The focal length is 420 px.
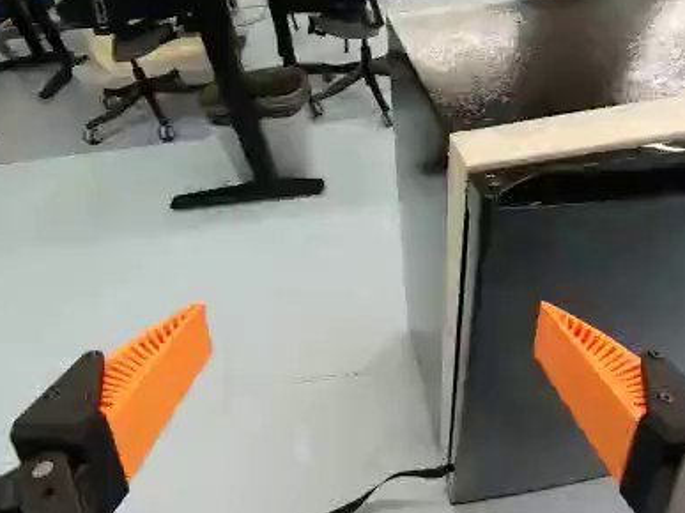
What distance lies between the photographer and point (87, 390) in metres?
0.131

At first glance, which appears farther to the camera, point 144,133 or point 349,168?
point 144,133

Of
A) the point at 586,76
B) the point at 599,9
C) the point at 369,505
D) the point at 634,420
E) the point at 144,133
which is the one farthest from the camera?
the point at 144,133

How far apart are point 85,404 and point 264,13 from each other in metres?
3.575

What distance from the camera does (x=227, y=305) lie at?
1266 millimetres

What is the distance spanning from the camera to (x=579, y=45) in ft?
1.361

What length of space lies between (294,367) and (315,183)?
27.30 inches

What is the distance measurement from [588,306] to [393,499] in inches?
26.10

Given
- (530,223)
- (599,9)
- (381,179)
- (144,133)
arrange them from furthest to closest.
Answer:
(144,133) → (381,179) → (599,9) → (530,223)

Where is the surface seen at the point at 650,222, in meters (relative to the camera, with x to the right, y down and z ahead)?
(0.242, -0.027, 0.312)

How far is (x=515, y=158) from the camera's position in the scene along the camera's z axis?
1.001 feet

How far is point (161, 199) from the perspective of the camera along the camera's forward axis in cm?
167.0

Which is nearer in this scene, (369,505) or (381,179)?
(369,505)

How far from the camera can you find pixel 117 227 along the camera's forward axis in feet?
5.221

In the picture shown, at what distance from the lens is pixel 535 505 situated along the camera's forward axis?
82.5 centimetres

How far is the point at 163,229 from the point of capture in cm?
154.4

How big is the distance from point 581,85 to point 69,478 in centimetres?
43.5

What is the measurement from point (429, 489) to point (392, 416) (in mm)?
160

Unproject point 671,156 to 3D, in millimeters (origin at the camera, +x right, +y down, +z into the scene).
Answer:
(248, -75, 293)

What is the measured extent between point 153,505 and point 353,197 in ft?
3.330

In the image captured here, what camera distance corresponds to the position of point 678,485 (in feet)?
0.321

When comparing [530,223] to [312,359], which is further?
[312,359]

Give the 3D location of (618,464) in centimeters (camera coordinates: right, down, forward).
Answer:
(8.1, 6.1, 12.2)
